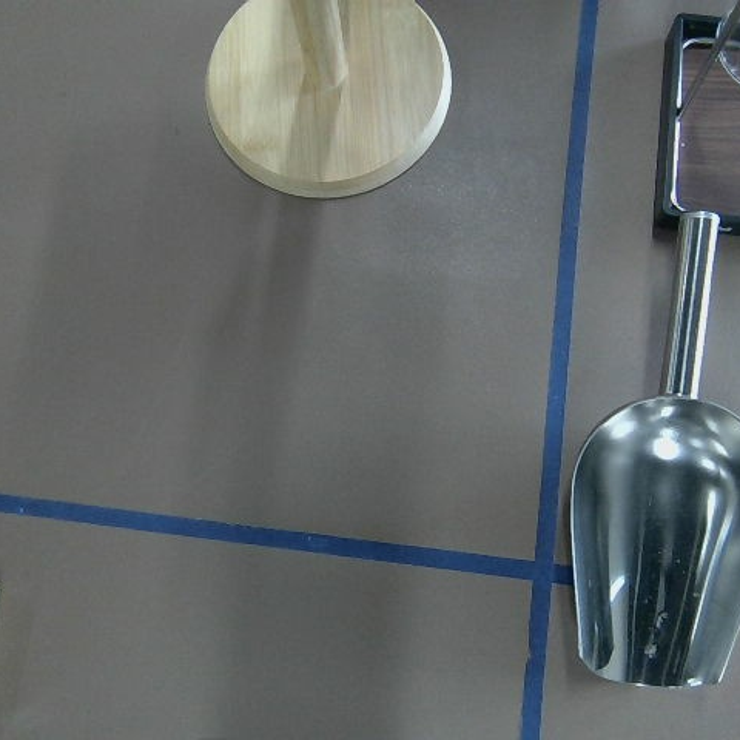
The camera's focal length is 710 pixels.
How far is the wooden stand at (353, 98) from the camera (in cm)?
43.4
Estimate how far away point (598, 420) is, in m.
0.395
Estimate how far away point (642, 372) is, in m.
0.400
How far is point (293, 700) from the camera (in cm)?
37.1
